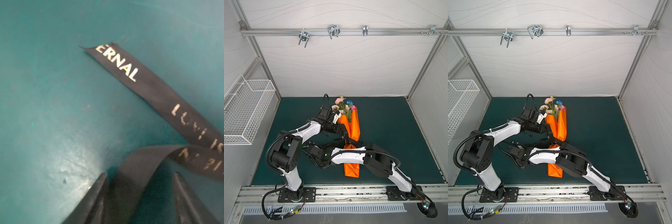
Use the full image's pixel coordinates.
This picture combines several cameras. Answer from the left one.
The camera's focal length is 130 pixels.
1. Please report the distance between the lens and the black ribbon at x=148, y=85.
0.110 metres.
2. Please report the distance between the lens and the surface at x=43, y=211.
0.109 metres.
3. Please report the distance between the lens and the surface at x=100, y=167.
0.107 metres.
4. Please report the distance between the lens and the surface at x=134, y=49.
0.119 metres.
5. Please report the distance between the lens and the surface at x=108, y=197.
0.088 metres.
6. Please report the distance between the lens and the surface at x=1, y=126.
0.123 metres.
